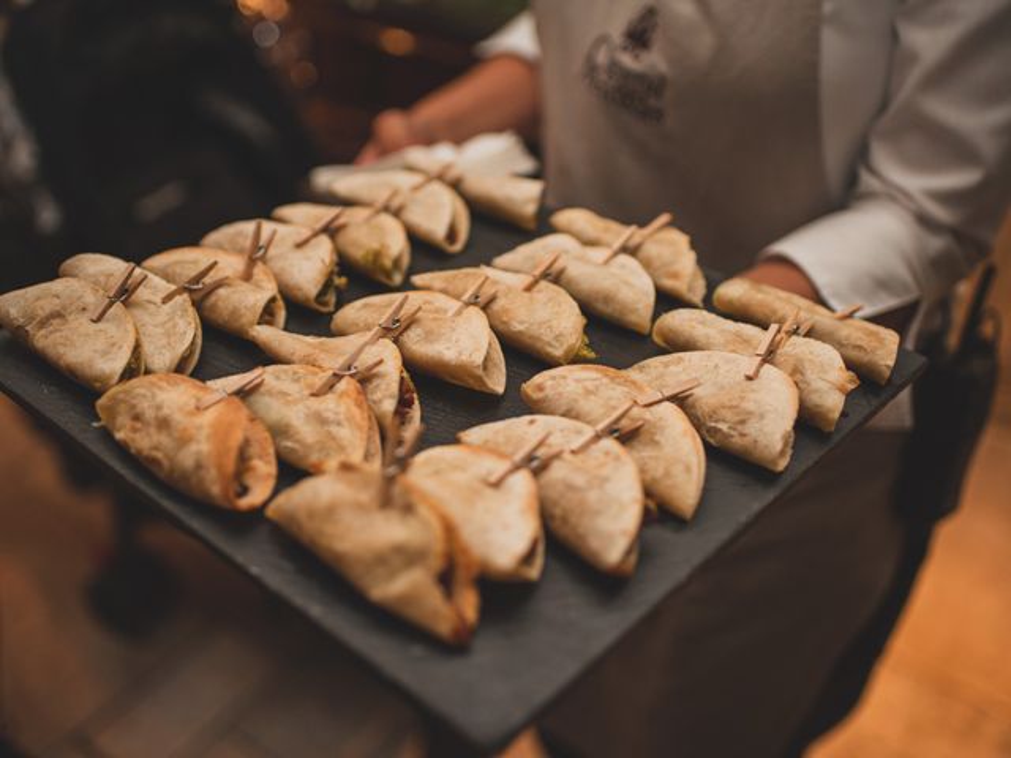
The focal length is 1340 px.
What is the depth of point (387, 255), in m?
0.733
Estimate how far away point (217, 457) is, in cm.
58.0
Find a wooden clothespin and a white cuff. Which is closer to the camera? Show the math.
Wooden clothespin: at (526, 460), depth ≈ 59.3 cm
White cuff: at (874, 256), depth ≈ 74.8 cm
Compare the depths: 59.3 < 74.8
Closer to the camera: wooden clothespin
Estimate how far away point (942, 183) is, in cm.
75.9
